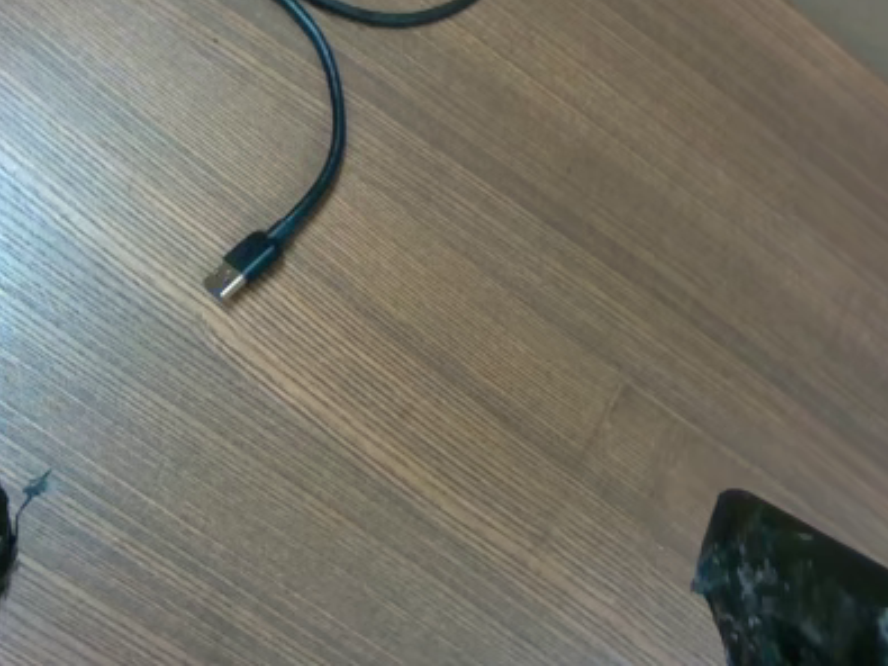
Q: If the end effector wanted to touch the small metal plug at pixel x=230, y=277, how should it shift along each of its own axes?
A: left: 53 mm, down: 59 mm and forward: 183 mm
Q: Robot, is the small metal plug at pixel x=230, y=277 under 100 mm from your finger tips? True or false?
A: false
